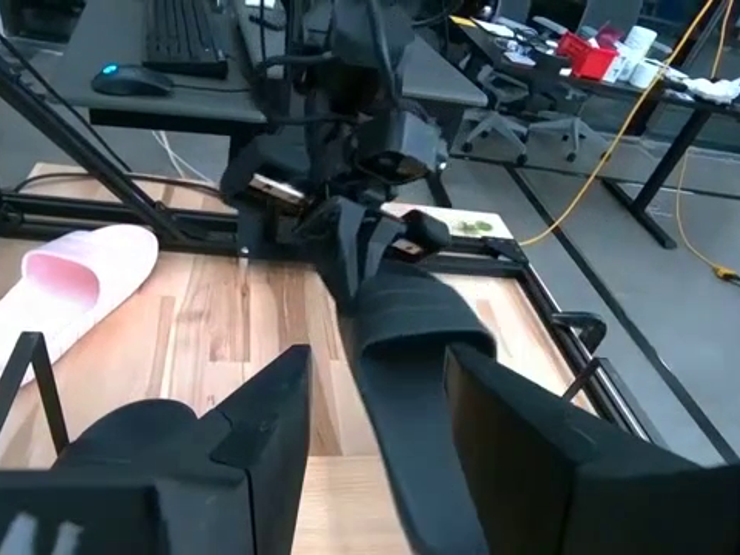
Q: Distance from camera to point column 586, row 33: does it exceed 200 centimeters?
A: Yes
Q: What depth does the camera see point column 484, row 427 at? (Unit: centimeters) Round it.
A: 9 centimeters
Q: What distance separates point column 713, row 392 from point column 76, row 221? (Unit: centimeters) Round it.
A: 239 centimeters
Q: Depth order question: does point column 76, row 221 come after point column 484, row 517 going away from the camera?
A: Yes
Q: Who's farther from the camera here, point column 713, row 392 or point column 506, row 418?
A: Point column 713, row 392
